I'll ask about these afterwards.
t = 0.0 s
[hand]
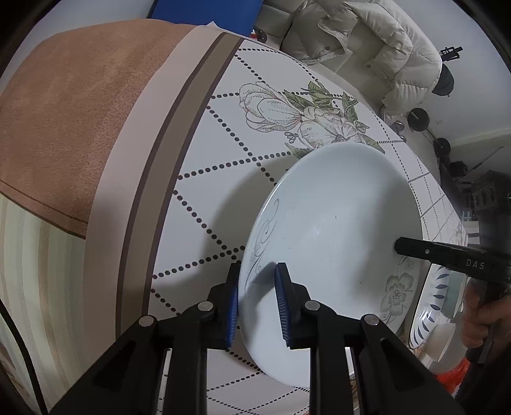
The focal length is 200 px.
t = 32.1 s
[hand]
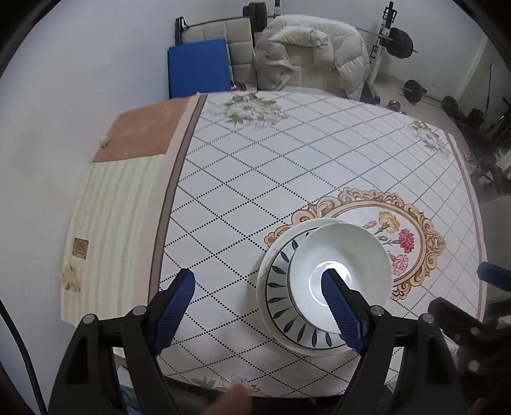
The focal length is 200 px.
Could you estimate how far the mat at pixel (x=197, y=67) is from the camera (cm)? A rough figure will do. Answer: approx. 67 centimeters
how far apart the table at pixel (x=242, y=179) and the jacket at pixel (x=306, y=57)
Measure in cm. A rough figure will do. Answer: approx. 81 centimeters
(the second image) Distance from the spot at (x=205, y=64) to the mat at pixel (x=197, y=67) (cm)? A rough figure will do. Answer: approx. 4 centimeters
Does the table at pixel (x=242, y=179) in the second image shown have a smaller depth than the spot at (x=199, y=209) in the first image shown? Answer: no
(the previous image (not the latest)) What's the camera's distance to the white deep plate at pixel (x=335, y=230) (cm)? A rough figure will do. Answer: approx. 13 centimeters
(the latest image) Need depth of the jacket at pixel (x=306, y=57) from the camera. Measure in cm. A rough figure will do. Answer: approx. 68 centimeters
